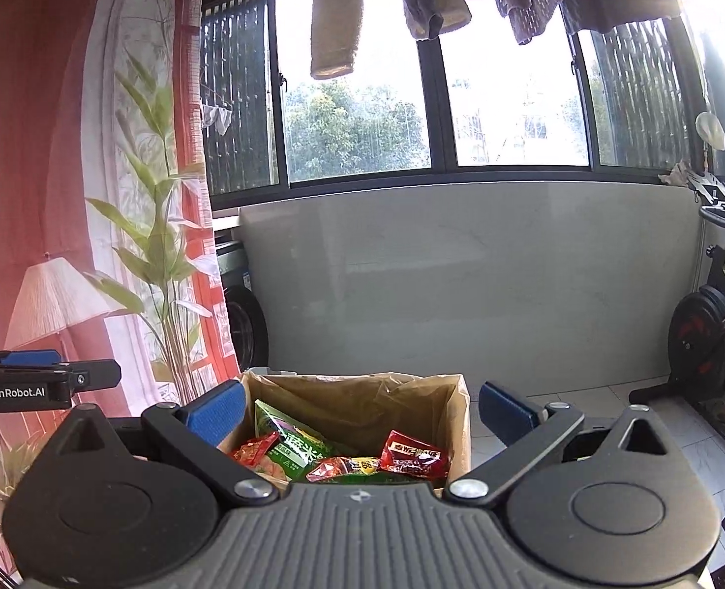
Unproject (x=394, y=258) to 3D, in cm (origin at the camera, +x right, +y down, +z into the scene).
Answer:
(13.1, -14.7, 151.4)

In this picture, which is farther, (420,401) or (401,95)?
(401,95)

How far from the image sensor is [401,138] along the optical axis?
1530 mm

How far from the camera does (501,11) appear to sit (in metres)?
1.011

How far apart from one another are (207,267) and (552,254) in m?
1.310

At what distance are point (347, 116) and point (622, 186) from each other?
128.5 cm

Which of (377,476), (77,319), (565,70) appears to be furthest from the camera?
(565,70)

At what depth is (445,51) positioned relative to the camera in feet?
4.547

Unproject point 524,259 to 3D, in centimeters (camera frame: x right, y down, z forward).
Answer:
(67.4, -14.6, 142.9)

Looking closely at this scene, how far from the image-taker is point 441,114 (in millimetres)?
1470

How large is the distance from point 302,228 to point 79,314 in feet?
3.647

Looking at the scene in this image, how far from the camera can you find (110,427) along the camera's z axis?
6.7 cm

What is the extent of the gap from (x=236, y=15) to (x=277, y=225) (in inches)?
49.93

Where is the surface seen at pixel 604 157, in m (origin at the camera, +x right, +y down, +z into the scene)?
(1.154, -0.652, 1.388)

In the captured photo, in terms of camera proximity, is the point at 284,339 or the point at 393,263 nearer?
the point at 393,263

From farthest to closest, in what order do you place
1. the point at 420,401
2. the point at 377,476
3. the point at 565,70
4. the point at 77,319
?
1. the point at 565,70
2. the point at 77,319
3. the point at 420,401
4. the point at 377,476

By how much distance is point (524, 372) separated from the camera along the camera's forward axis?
1.559 m

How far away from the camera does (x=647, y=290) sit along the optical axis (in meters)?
1.353

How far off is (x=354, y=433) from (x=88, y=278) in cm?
52.9

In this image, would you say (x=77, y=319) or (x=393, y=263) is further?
(x=393, y=263)

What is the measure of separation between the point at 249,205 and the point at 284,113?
47.7cm

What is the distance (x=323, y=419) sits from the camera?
46.4 cm

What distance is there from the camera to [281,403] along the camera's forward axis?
477mm
